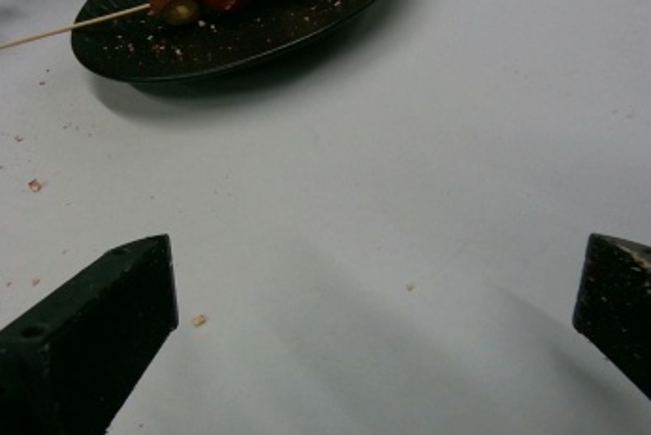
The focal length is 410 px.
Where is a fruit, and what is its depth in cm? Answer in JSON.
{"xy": [179, 12], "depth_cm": 23.1}
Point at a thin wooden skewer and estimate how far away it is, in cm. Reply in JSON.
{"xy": [14, 44], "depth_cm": 30.4}
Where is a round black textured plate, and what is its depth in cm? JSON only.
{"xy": [132, 49], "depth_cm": 22.5}
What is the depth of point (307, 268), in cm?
13.6
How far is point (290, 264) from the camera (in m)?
0.14
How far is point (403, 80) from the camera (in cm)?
18.4
